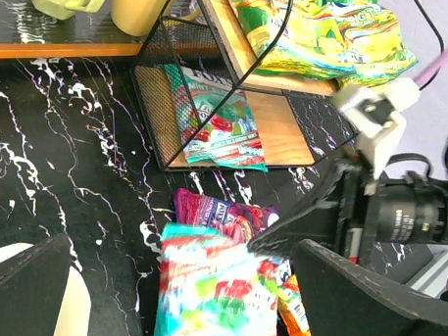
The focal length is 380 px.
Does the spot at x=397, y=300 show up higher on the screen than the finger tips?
No
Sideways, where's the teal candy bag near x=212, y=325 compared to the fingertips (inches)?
Right: 0.9 in
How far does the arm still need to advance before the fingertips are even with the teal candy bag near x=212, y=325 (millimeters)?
59 mm
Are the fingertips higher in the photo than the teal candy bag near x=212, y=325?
Yes
